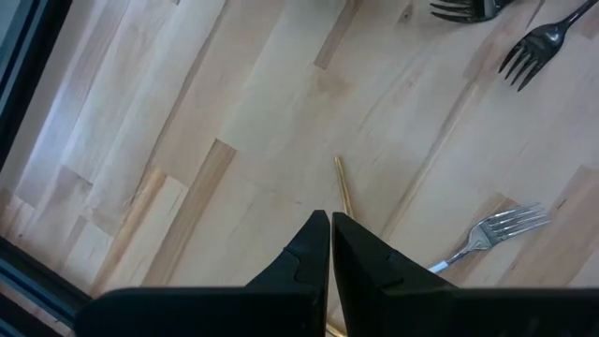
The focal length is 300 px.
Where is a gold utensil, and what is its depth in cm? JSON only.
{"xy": [343, 187], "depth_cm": 25.4}
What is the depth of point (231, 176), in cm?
26.9
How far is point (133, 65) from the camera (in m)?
0.276
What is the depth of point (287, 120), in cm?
25.8
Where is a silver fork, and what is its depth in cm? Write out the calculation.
Location: (495, 227)
Endpoints: (479, 222), (490, 247)
Size in the image = √((490 - 479)² + (247 - 222)²) = 27 px
Real size ≈ 2.2 cm
Distance = focal length · real size / size in the image = 300 · 2.2 / 27 = 24.4 cm
